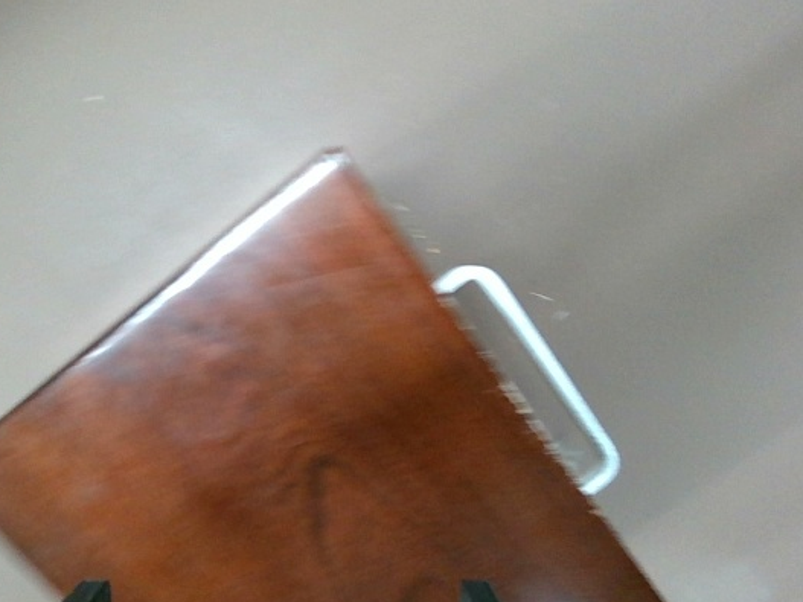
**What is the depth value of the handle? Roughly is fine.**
51 centimeters

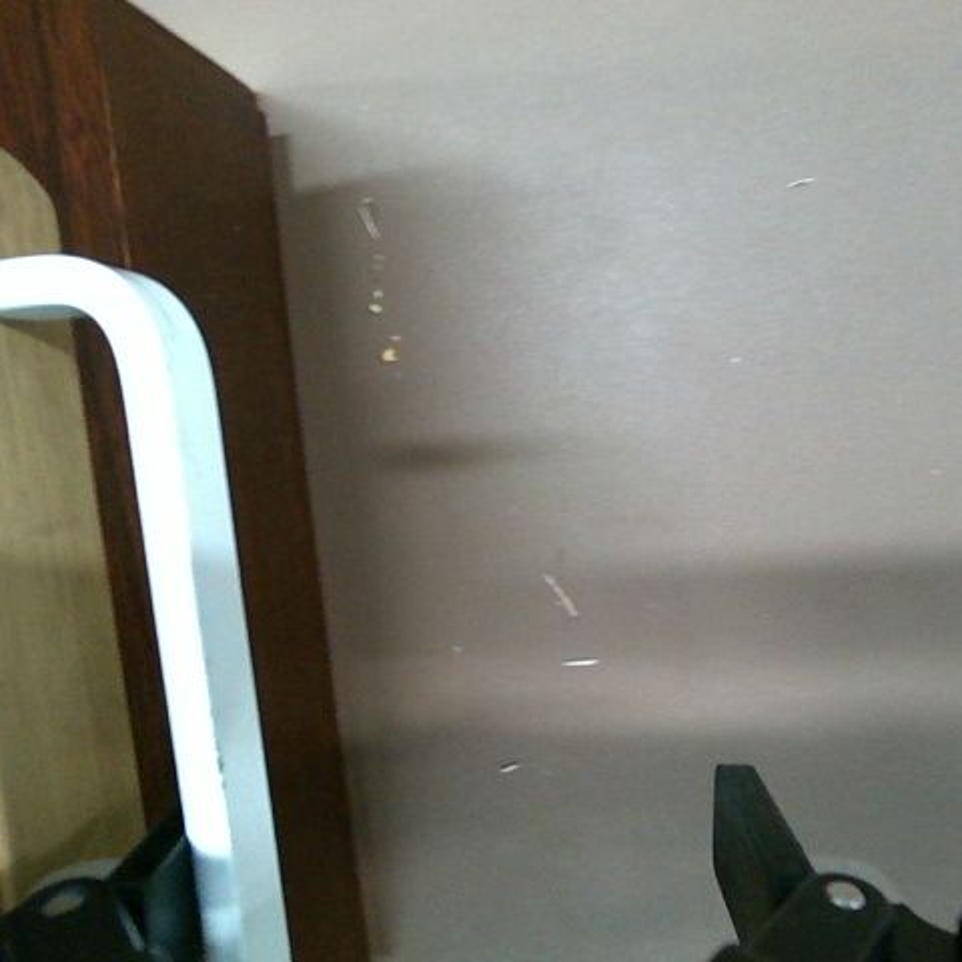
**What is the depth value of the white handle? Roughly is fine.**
12 centimeters

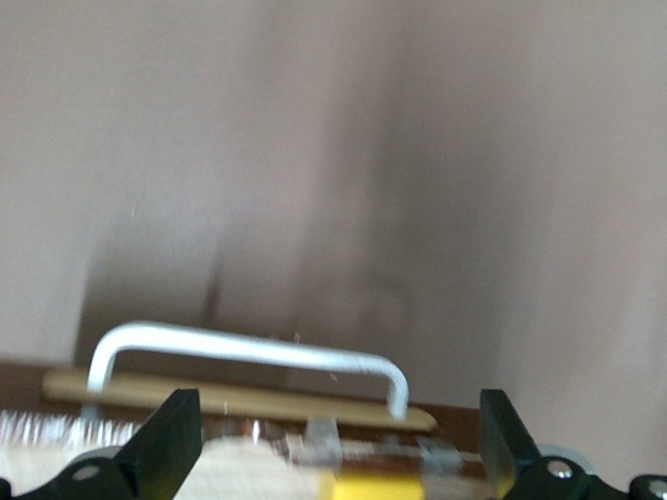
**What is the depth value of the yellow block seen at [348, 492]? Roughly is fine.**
24 centimeters

